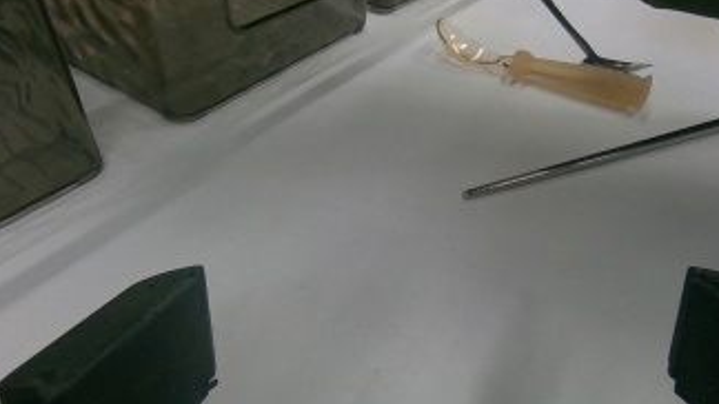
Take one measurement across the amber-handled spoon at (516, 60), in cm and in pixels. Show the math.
True span ~ 12.7 cm
Opposite edges: (440, 38), (646, 98)
Span in pixels = sqrt((646 - 440)**2 + (98 - 38)**2) = 215 px
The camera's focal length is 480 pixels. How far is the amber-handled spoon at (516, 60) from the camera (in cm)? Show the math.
Depth = focal length * true span / span in pixels = 480 * 12.7 / 215 = 28.4 cm
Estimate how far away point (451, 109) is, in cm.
25.0
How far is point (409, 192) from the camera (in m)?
0.202
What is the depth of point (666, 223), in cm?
21.0
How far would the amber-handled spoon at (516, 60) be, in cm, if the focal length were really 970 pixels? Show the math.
Depth = focal length * true span / span in pixels = 970 * 12.7 / 215 = 57.3 cm
